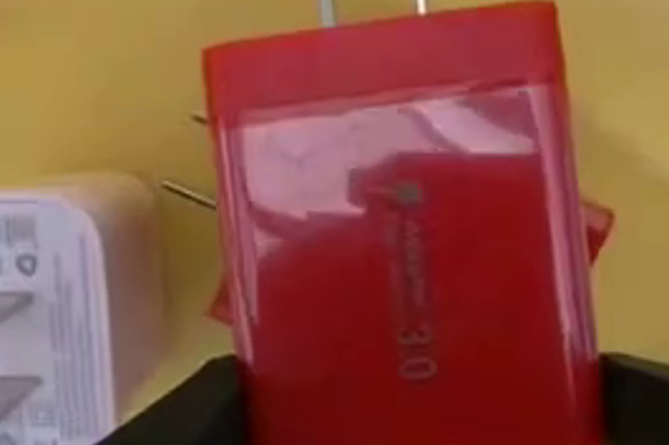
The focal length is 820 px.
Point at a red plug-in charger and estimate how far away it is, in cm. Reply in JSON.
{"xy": [408, 237], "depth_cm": 9.8}
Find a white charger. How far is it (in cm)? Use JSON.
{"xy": [31, 333], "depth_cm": 11.6}
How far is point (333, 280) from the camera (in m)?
0.10
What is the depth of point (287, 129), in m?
0.10
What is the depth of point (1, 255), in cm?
11.4
